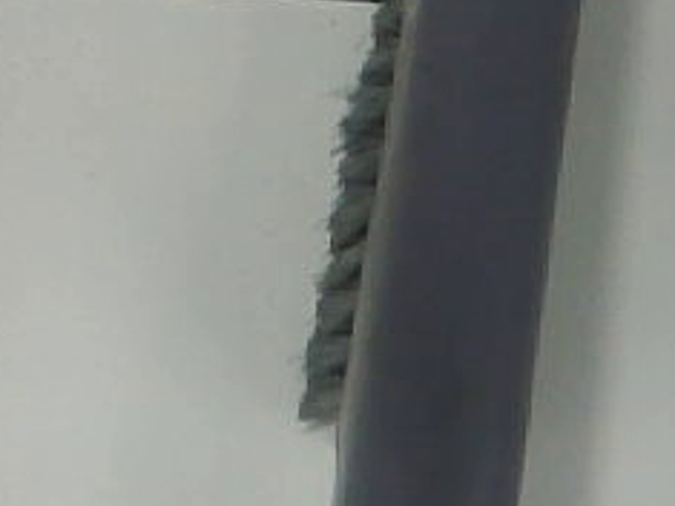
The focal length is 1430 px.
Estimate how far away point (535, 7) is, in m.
0.256
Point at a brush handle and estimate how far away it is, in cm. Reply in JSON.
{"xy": [435, 415], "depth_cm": 24.3}
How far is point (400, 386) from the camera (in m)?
0.247
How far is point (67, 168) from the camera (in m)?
0.344
